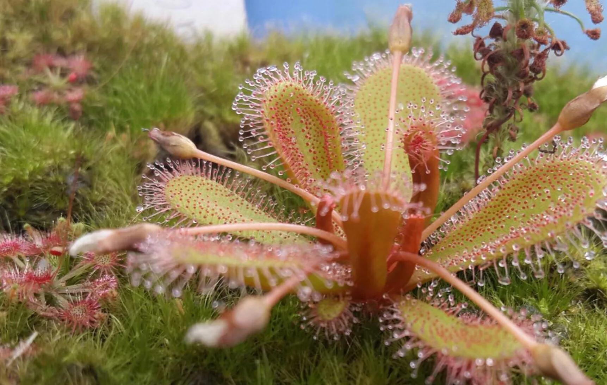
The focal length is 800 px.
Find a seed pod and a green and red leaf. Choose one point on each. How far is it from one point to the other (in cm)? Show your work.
Seed pod: at (401, 30), depth ≈ 10.8 cm
Green and red leaf: at (209, 200), depth ≈ 10.7 cm
Gap in the image plane ≈ 3.4 cm
Depth gap = 10.8 − 10.7 = 0.1 cm
Straight-line distance = √(gap in the image plane² + depth gap²) = √(3.4² + 0.1²) = 3.4 cm
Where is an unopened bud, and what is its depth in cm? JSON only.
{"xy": [113, 239], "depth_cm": 8.4}
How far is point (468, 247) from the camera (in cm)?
10.1
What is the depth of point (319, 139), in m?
0.111
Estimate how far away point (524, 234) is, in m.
0.095
